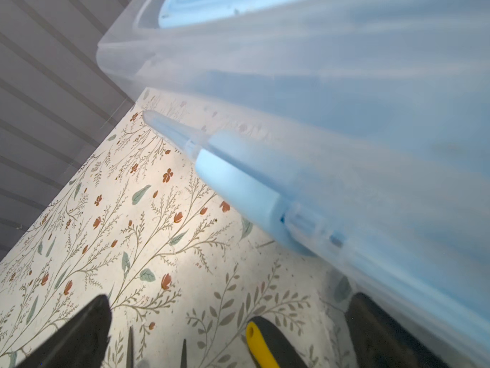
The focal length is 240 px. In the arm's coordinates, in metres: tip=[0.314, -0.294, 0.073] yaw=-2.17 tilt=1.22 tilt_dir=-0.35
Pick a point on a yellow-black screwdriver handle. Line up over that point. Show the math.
Yellow-black screwdriver handle: pixel (269, 353)
Where the gripper would land: (289, 328)
Gap right in the picture ≈ -0.006 m
Gap up in the picture ≈ -0.011 m
Picture right, in the arm's axes = (cos(yaw), sin(yaw)) = (cos(-2.17), sin(-2.17)) = (-0.564, -0.826)
Picture up, in the arm's axes = (-sin(yaw), cos(yaw)) = (0.826, -0.564)
Move = gap right · picture right + gap up · picture up = -0.006 · (-0.564, -0.826) + (-0.011) · (0.826, -0.564) = (-0.006, 0.011) m
Target = tip + move = (0.314, -0.294) + (-0.006, 0.011) = (0.308, -0.283) m
Distance to move = √((-0.006)² + 0.011²) = 0.013 m
Lined up already (within 0.02 m)? 0.013 < 0.02, so yes
